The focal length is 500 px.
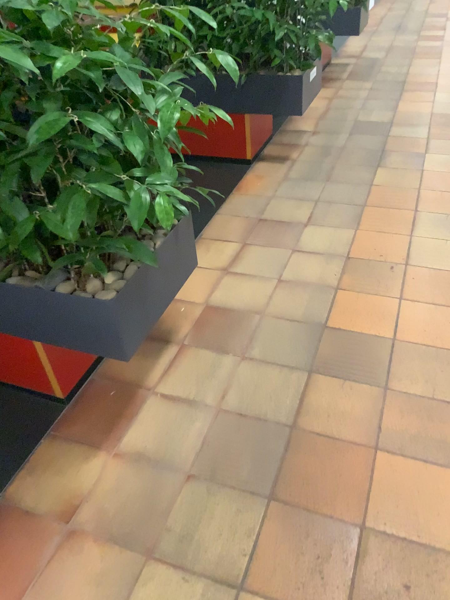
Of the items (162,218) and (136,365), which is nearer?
(162,218)

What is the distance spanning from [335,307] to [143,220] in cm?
111

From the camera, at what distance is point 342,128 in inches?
139

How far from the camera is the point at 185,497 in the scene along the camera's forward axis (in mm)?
1406

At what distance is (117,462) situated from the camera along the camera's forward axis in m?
1.52

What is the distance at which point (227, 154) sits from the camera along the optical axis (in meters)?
3.18

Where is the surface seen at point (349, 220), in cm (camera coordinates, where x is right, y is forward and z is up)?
(64, 255, 37)

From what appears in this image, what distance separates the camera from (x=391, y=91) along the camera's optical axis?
13.5 ft

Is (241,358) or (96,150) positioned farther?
(241,358)

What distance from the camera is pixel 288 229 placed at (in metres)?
2.51

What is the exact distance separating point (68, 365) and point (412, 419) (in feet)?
3.69

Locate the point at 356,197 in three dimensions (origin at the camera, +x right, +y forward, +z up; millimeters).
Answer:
(726, 2740, 531)

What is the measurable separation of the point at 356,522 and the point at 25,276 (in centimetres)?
113

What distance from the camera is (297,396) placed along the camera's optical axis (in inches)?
65.6

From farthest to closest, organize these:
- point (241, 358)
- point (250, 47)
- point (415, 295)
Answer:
point (250, 47) > point (415, 295) > point (241, 358)

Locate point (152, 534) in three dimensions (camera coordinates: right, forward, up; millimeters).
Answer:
(-190, 1327, -640)

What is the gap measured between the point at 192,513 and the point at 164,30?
1.28m

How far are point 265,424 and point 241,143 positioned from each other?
2.07 metres

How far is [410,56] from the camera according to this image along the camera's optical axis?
16.2 ft

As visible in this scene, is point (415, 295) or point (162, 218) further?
point (415, 295)

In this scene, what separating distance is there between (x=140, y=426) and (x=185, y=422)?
0.14 m

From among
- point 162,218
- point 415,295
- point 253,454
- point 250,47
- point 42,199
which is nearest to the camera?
point 162,218

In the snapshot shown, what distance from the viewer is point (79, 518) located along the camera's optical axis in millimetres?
1380
